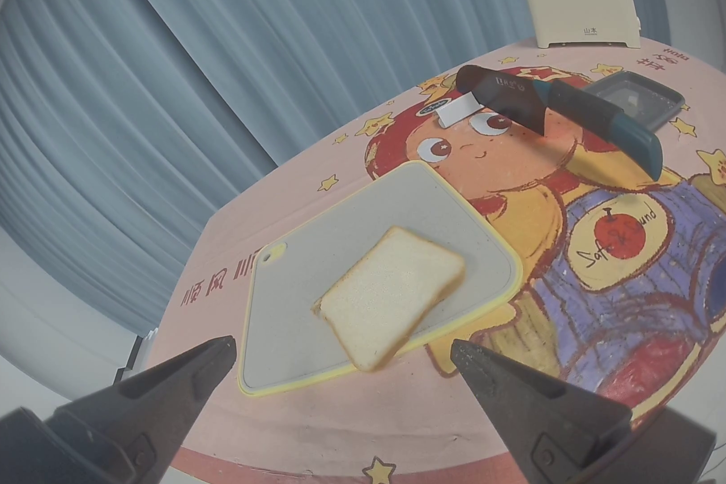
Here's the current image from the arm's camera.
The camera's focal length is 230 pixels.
How far away does the slice sit from the point where this was shot? I need it in cm. A rough figure will do.
17
How long does the slice measure from end to end? I need it in cm. A rough figure will do.
10
